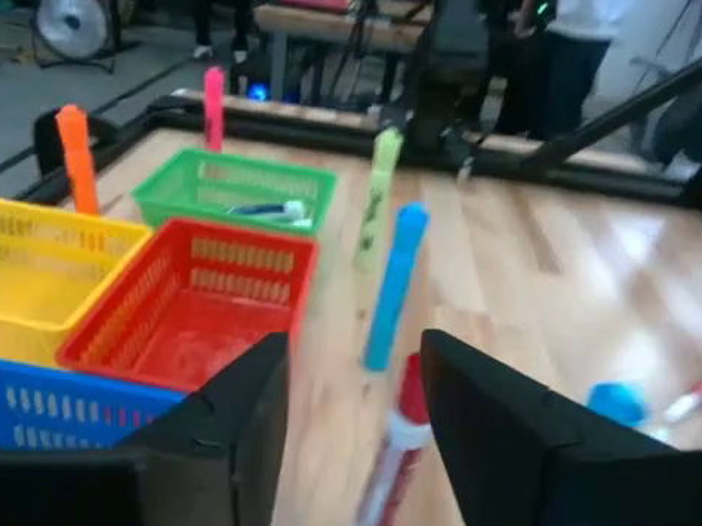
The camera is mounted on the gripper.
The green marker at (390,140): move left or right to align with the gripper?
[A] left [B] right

[A]

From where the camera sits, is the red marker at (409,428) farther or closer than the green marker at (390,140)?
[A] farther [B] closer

[B]

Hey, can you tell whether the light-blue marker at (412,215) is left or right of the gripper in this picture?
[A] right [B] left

[A]

